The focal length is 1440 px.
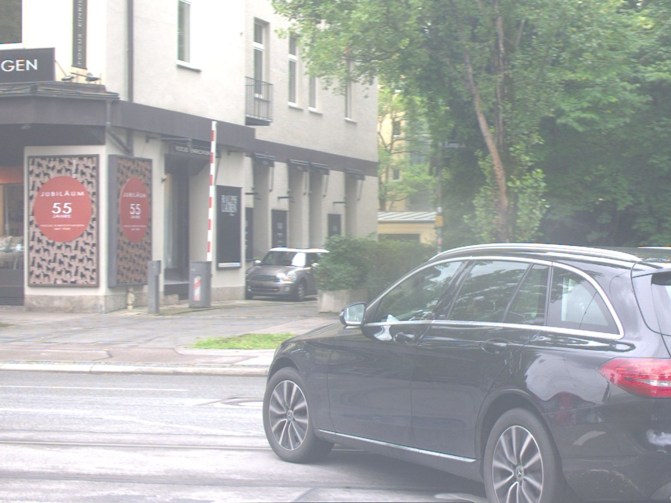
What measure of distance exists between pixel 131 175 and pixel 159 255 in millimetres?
2017

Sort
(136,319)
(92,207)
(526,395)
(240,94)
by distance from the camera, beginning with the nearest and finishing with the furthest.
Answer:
(526,395), (136,319), (92,207), (240,94)

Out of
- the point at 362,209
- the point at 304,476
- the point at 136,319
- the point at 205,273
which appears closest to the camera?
the point at 304,476

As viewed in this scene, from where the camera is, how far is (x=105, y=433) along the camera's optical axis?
11.5 meters

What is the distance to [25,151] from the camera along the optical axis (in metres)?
31.3

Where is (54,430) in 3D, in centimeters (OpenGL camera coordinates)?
(-229, -144, -1172)

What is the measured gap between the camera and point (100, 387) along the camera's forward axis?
1593cm

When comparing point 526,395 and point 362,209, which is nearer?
point 526,395

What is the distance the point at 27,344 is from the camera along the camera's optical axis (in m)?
22.3

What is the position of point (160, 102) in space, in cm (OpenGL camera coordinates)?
(-389, 330, -3205)

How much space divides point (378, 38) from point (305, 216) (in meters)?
23.4

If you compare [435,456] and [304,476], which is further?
[304,476]

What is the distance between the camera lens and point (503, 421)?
24.0 ft

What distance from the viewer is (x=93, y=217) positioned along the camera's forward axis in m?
30.4

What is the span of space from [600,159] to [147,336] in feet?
33.3

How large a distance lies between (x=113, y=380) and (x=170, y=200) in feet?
50.7

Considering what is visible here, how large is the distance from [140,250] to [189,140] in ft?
11.6

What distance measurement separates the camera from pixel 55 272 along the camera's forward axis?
101ft

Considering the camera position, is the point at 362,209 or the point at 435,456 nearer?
the point at 435,456

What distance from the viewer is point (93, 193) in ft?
99.6

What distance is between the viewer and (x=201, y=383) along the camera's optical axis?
55.5 ft

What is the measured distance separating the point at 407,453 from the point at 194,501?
1276 millimetres

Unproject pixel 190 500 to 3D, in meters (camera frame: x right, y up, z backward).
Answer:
(-0.86, -1.45, -8.47)
